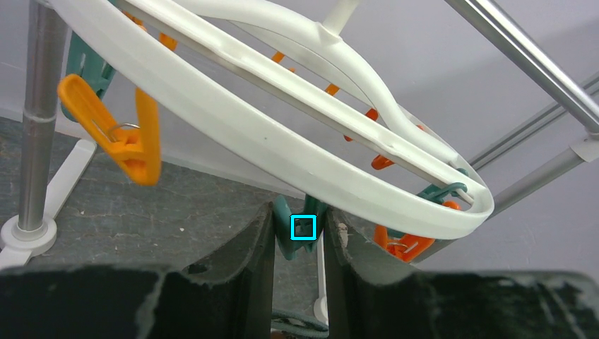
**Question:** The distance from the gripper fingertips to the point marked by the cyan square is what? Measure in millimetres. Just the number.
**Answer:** 19

